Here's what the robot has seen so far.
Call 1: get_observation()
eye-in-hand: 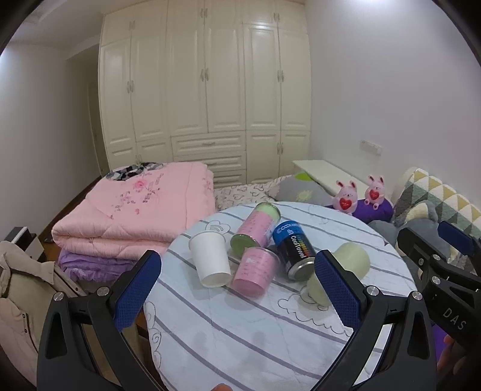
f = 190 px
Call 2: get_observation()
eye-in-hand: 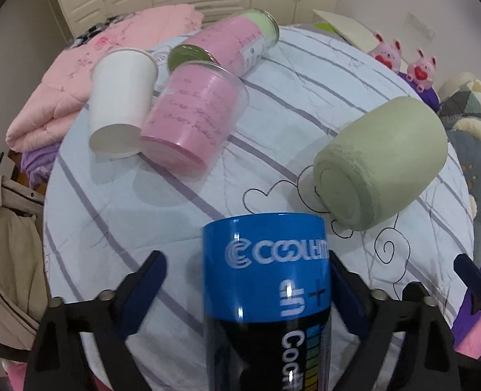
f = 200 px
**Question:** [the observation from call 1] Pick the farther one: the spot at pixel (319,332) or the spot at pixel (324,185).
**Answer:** The spot at pixel (324,185)

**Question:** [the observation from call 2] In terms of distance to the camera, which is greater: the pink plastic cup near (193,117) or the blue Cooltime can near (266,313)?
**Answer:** The pink plastic cup

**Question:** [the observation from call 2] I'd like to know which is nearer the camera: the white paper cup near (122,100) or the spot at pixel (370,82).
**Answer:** The white paper cup near (122,100)

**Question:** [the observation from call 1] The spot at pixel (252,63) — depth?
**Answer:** 1.54m

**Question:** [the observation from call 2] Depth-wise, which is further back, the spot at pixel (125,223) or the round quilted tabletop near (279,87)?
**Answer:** The round quilted tabletop near (279,87)

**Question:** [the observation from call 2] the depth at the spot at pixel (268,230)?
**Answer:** 0.07m

